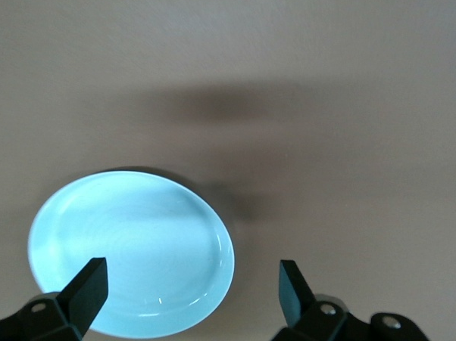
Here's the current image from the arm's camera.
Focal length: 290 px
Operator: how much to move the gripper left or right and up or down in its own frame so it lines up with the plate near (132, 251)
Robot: 7cm to the left; 4cm down.
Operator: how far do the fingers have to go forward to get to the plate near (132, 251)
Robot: About 12cm.
